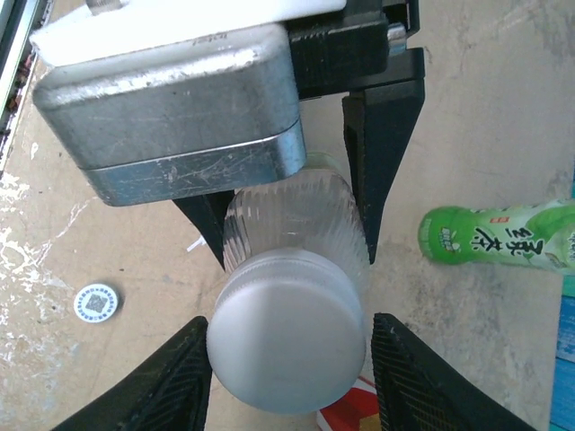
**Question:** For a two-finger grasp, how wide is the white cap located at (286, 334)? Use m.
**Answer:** 0.036

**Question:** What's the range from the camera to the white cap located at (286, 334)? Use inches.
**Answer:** 3.1

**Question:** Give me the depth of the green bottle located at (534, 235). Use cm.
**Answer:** 29.4

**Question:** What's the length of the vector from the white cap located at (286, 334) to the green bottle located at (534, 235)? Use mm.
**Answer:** 299

